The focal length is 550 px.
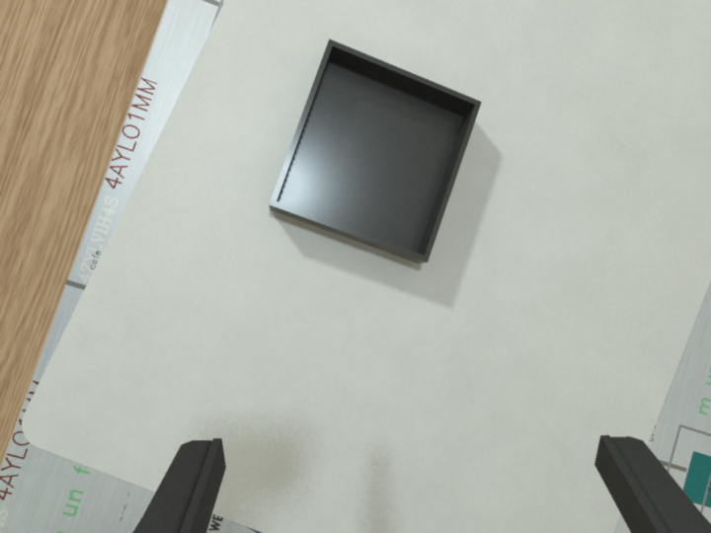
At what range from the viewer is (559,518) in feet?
1.376

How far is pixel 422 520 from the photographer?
404mm

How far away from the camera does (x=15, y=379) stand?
46.06 inches

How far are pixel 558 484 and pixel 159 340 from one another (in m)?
0.317

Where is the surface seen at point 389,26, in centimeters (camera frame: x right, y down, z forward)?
(2.5, -18.0, 40.8)

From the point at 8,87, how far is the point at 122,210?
1057 millimetres

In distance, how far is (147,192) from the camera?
380 mm

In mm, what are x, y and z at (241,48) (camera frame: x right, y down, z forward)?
(-82, -156, 392)

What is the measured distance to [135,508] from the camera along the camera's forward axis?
14.76 inches

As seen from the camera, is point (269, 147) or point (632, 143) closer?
point (269, 147)

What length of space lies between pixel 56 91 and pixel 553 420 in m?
1.227

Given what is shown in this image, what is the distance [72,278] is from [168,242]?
68 mm

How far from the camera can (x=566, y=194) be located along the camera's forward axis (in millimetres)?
426

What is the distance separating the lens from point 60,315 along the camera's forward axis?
37.1cm

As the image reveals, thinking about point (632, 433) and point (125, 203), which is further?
point (632, 433)

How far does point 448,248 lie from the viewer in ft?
1.350

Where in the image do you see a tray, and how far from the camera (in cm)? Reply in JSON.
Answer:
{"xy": [375, 154], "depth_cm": 40.2}
